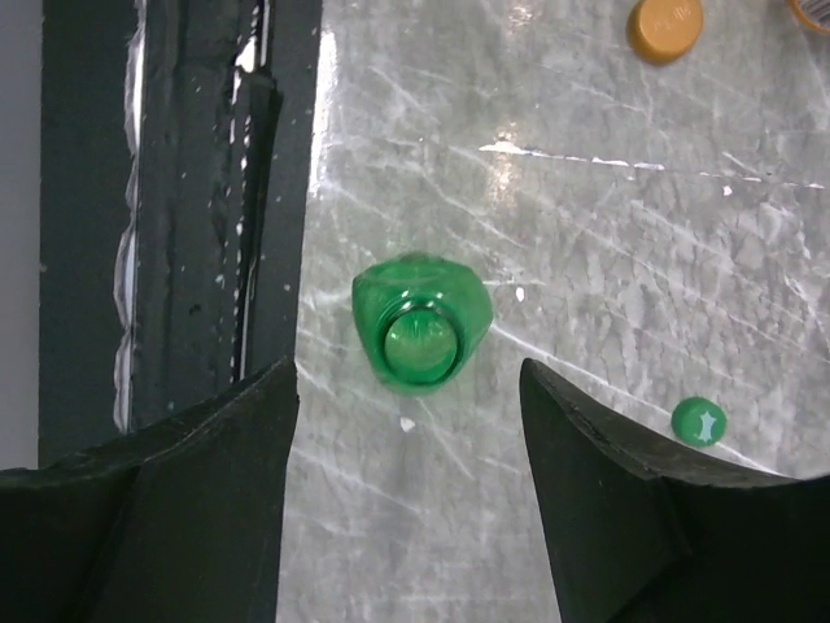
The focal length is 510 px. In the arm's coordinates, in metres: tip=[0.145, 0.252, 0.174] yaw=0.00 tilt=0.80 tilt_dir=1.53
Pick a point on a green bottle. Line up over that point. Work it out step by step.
Green bottle: pixel (422, 310)
Going straight down, the gripper lands at: (406, 360)
Offset right in the image ≈ 0.005 m
Offset up in the image ≈ 0.016 m
Image right, in the arm's axes = (cos(yaw), sin(yaw)) = (cos(0.00), sin(0.00)) = (1.000, 0.000)
Image up, in the arm's axes = (-sin(yaw), cos(yaw)) = (0.000, 1.000)
Move = offset right × image right + offset up × image up = 0.005 × (1.000, 0.000) + 0.016 × (0.000, 1.000) = (0.005, 0.016) m
New position = tip + move = (0.145, 0.252) + (0.005, 0.016) = (0.150, 0.268) m
Distance to move = √(0.005² + 0.016²) = 0.017 m
Lined up before moving (within 0.02 m)? 0.017 < 0.02, so yes
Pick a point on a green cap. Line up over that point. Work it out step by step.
Green cap: pixel (698, 421)
Going straight down, the gripper lands at: (406, 360)
Offset right in the image ≈ 0.180 m
Offset up in the image ≈ -0.063 m
Image right, in the arm's axes = (cos(yaw), sin(yaw)) = (cos(0.00), sin(0.00)) = (1.000, 0.000)
Image up, in the arm's axes = (-sin(yaw), cos(yaw)) = (0.000, 1.000)
Move = offset right × image right + offset up × image up = 0.180 × (1.000, 0.000) + (-0.063) × (0.000, 1.000) = (0.180, -0.063) m
New position = tip + move = (0.145, 0.252) + (0.180, -0.063) = (0.325, 0.189) m
Distance to move = √(0.180² + (-0.063)²) = 0.191 m
Lined up before moving (within 0.02 m)? 0.191 ≥ 0.02, so no
